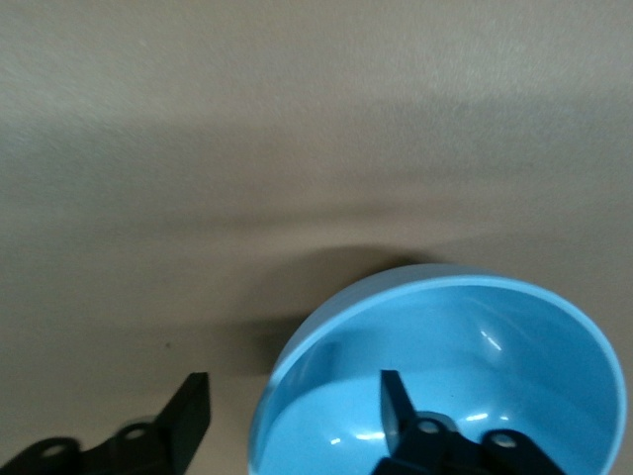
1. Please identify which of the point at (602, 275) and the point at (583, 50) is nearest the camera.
The closer one is the point at (583, 50).
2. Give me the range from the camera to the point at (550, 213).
I'd estimate 170 millimetres.
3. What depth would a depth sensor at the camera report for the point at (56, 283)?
Depth: 165 millimetres.
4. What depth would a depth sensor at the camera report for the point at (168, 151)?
Looks like 152 millimetres.
